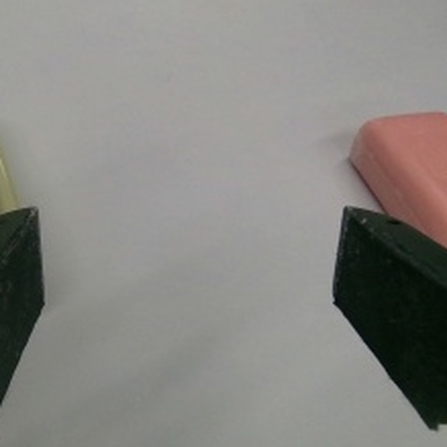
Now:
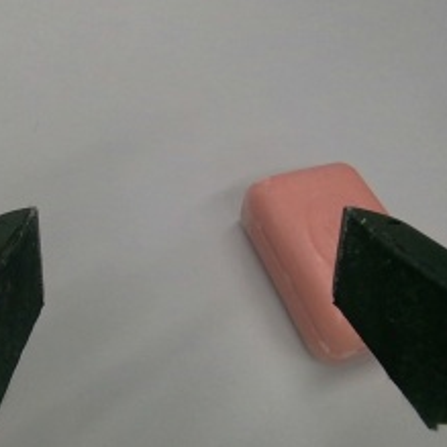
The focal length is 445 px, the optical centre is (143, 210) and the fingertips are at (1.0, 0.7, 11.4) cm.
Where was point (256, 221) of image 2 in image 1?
[368, 152]
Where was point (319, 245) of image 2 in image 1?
[429, 169]
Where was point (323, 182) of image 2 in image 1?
[426, 124]
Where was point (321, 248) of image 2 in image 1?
[431, 171]
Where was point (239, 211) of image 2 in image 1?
[350, 146]
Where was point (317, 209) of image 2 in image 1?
[423, 142]
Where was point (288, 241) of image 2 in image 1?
[401, 164]
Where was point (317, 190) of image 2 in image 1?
[422, 129]
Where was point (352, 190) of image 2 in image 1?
out of view
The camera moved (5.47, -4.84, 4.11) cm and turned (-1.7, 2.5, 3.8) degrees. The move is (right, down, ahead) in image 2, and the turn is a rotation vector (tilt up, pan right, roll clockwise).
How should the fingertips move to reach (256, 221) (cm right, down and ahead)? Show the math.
Match in image 1: (368, 152)
Lens distortion: small
With the camera's turn undone = (368, 152) rotated by (1.7, -2.5, -3.8) degrees = (340, 126)
Disparity in y = 126 - 221 = -95 px
Pixels from centre = 126 - 210 = -84 px
Depth = (focal length * move down - pixels from centre * move ahead) / disparity = (445 * (-4.84) - (-84) * 4.11) / (-95) = (-2153.8 - (-345.24)) / (-95) = -1808.56 / (-95) = 19.0 cm
Right of the camera = (x - centre x) * depth / focal length = (256 - 143) * 19.0 / 445 = 4.8 cm
Down from the camera = (y - centre y) * depth / focal length = (221 - 210) * 19.0 / 445 = 0.5 cm
From the fingertips = (right, down, depth) - fingertips = (4.8, 0.5, 19.0) - (1.0, 0.7, 11.4) = (3.8, -0.2, 7.6) cm
Between the fingers? no
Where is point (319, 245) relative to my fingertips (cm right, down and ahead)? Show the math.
Match in image 1: (429, 169)
Lens distortion: small
With the camera's turn undone = (429, 169) rotated by (1.7, -2.5, -3.8) degrees = (400, 139)
Disparity in y = 139 - 245 = -106 px
Pixels from centre = 139 - 210 = -71 px
Depth = (focal length * move down - pixels from centre * move ahead) / disparity = (445 * (-4.84) - (-71) * 4.11) / (-106) = (-2153.8 - (-291.81)) / (-106) = -1861.99 / (-106) = 17.6 cm
Right of the camera = (x - centre x) * depth / focal length = (319 - 143) * 17.6 / 445 = 7.0 cm
Down from the camera = (y - centre y) * depth / focal length = (245 - 210) * 17.6 / 445 = 1.4 cm
From the fingertips = (right, down, depth) - fingertips = (7.0, 1.4, 17.6) - (1.0, 0.7, 11.4) = (6.0, 0.7, 6.2) cm
Between the fingers? no
